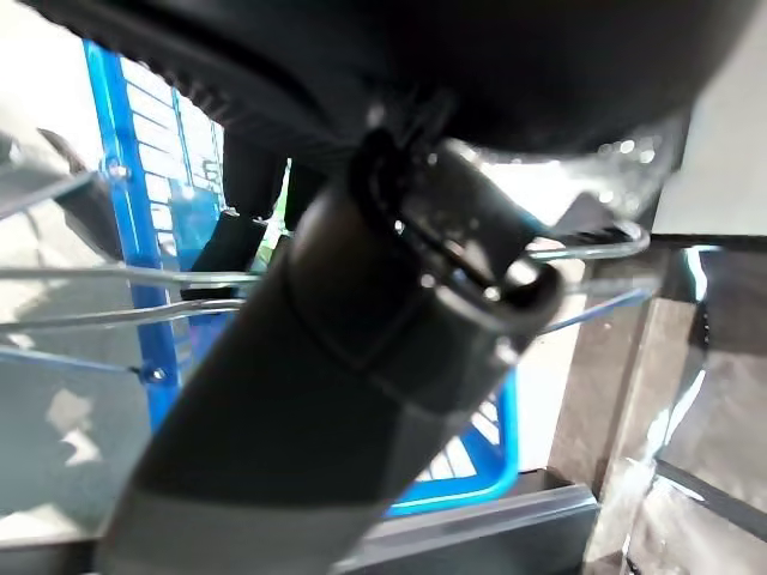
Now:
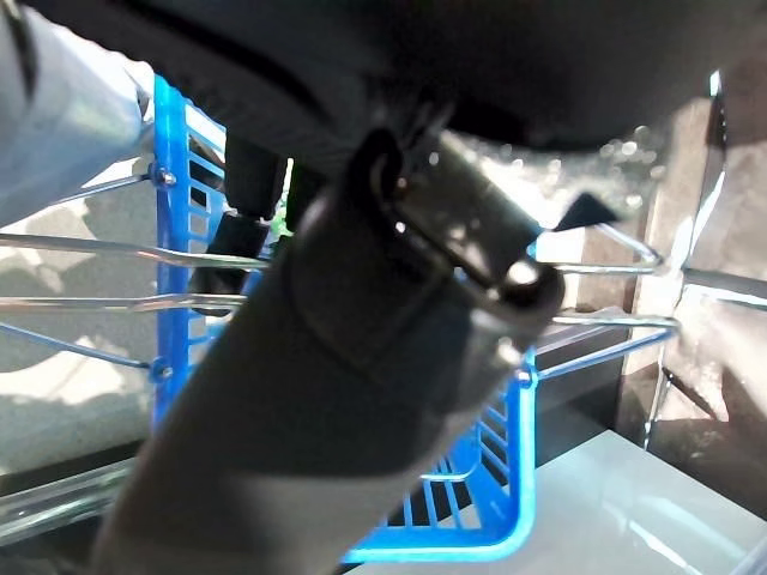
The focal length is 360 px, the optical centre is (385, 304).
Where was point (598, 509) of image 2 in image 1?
out of view
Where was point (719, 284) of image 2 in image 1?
[691, 486]
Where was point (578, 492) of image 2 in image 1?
out of view
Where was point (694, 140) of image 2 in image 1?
[677, 339]
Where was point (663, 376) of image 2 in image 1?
[627, 568]
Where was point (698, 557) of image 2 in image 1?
out of view
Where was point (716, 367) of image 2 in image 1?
[680, 573]
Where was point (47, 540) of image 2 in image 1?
out of view
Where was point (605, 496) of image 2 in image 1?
out of view
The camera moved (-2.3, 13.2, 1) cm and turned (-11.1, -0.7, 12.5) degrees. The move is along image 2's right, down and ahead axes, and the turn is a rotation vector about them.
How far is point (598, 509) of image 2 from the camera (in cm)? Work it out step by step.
Same point in image 1: out of view, so can't triangulate
Estimated depth ~ 71.2 cm
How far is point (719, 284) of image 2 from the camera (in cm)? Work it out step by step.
Same point in image 1: (691, 486)
Lens distortion: small
With the camera's turn undone = (691, 486) rotated by (11.1, 0.7, -12.5) degrees = (704, 342)
Disparity in y = 342 - 284 = 58 px
Pixels from centre = 342 - 304 = 38 px
Depth = (focal length * move down - pixels from centre * move ahead) / disparity = (360 * 13.2 - 38 * 1) / 58 = (4752 - 38) / 58 = 4714 / 58 = 81.3 cm
